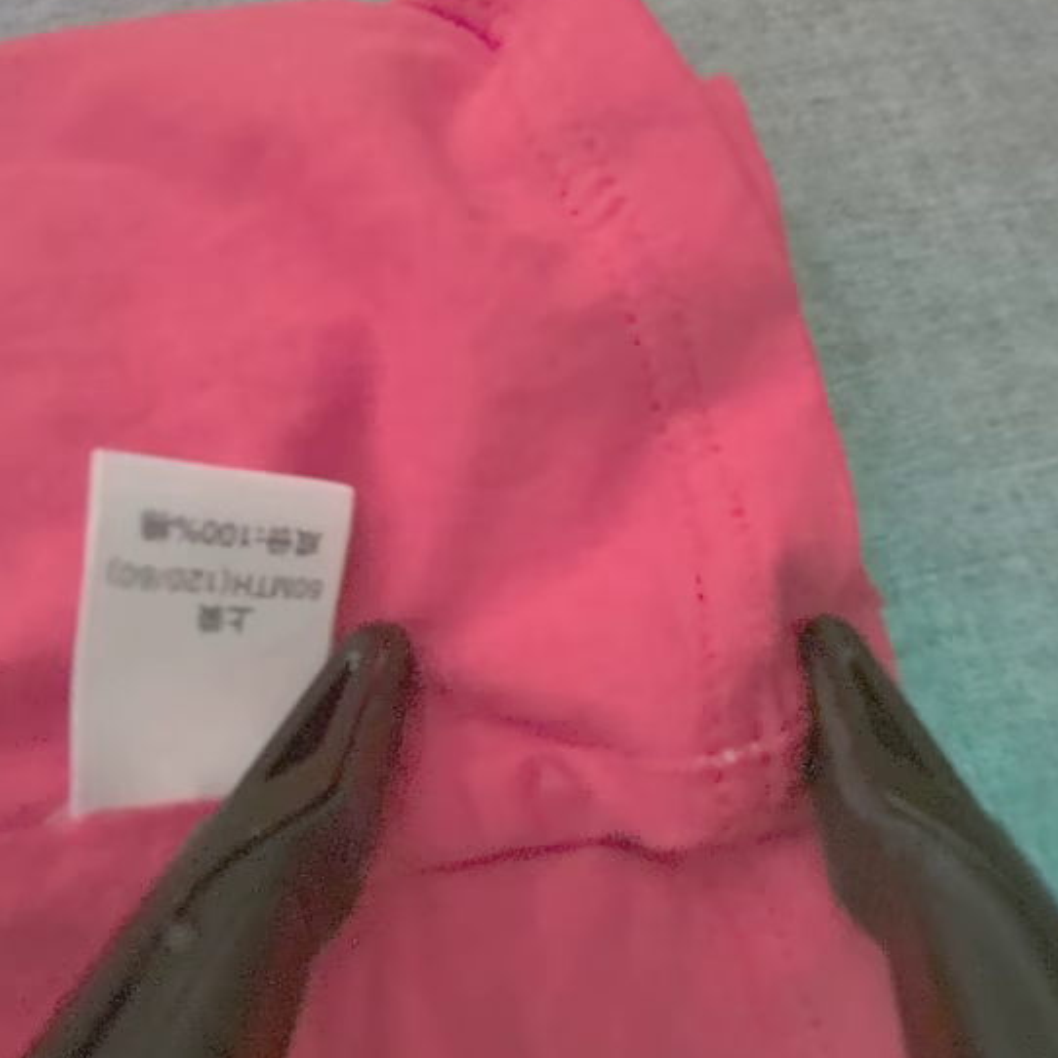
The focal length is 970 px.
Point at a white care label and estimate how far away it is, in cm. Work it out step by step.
Position in the image: (217, 541)
Opposite edges: (193, 797), (223, 469)
Apparent size = sqrt((223 - 193)^2 + (797 - 469)^2) = 329 px
Actual size: about 3.2 cm
Distance = focal length * actual size / apparent size = 970 * 3.2 / 329 = 9.4 cm
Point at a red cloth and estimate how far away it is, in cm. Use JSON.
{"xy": [356, 244], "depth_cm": 10.6}
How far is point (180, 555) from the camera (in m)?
0.09
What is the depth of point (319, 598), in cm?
9.6
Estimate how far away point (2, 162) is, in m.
0.11
